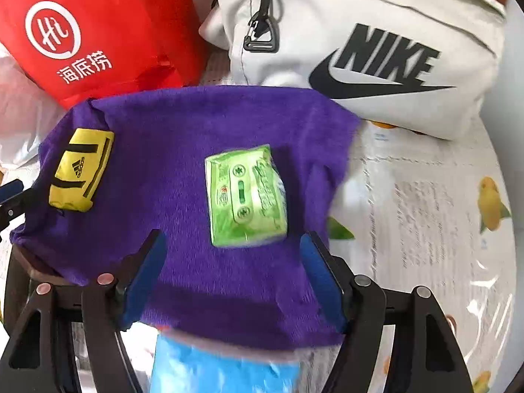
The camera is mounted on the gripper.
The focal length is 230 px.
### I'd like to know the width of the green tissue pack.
The width of the green tissue pack is 2.3 inches.

